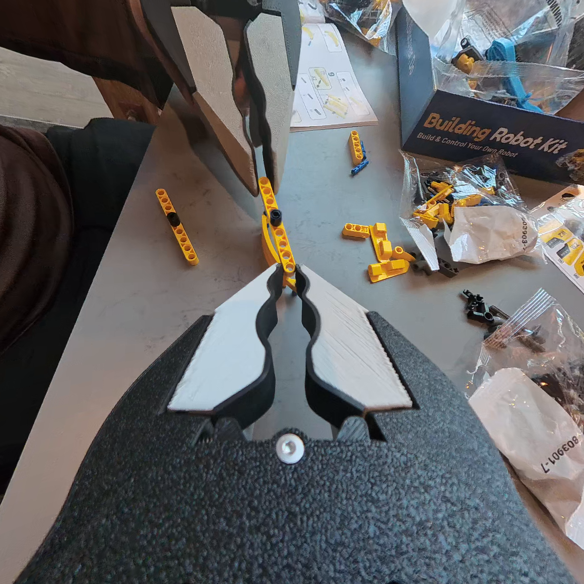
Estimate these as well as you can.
(1) Please verify whether the lens is less than 11 cm from the surface at (324, 394). Return a boolean.
Solution: True
(2) Which sits further from the lens, the surface at (67, 454) or the surface at (415, 143)?
Solution: The surface at (415, 143).
(3) What distance separates the surface at (51, 332) from the camera (cm)?
Solution: 24.4 cm.
(4) What depth would a depth sensor at the camera report for the surface at (371, 236) (cm)?
Solution: 21.6 cm.
(5) Along the viewing direction, how far away is the surface at (36, 19) (cm)?
Solution: 19.6 cm.
